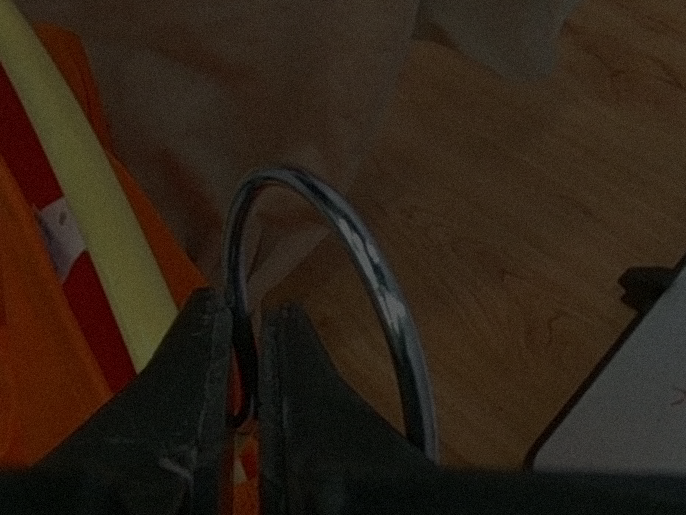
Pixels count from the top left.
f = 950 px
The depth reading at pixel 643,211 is 589 mm.
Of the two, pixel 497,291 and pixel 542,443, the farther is pixel 497,291.
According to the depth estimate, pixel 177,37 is 421 mm from the camera.
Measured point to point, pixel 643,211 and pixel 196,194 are 279 mm apart.
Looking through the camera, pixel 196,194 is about 473 mm away.
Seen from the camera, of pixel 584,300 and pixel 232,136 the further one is pixel 584,300.
